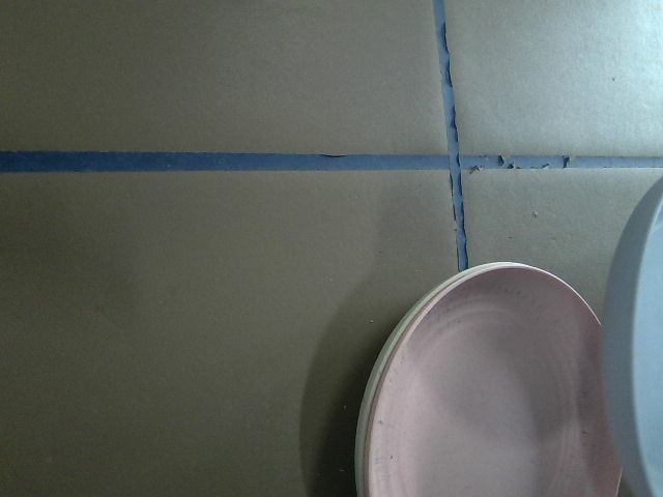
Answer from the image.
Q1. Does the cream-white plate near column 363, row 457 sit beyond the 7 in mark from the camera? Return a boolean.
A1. true

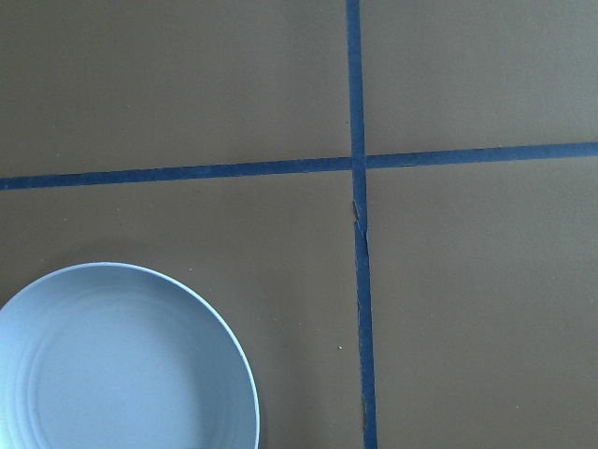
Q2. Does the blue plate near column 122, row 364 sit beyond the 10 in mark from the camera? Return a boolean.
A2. true

